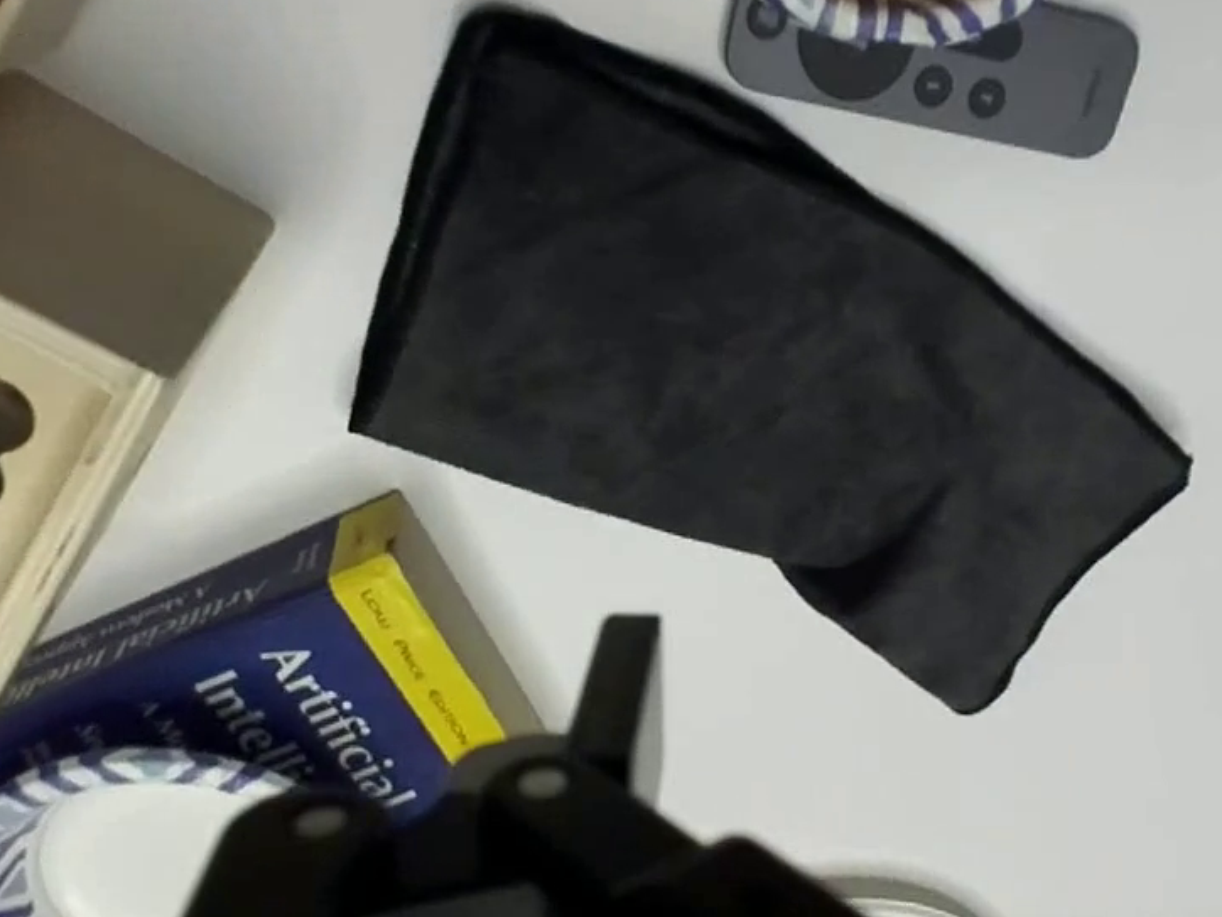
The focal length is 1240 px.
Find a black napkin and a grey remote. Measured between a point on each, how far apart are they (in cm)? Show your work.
Black napkin: pixel (687, 343), depth ≈ 43.6 cm
Grey remote: pixel (1025, 86), depth ≈ 41.8 cm
Difference across the image ≈ 14.2 cm
Depth difference = 43.6 − 41.8 = 1.8 cm
Total distance = √(difference across the image² + depth difference²) = √(14.2² + 1.8²) = 14.3 cm
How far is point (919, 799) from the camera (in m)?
0.569
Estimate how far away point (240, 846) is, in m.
0.104
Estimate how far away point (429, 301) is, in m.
0.419
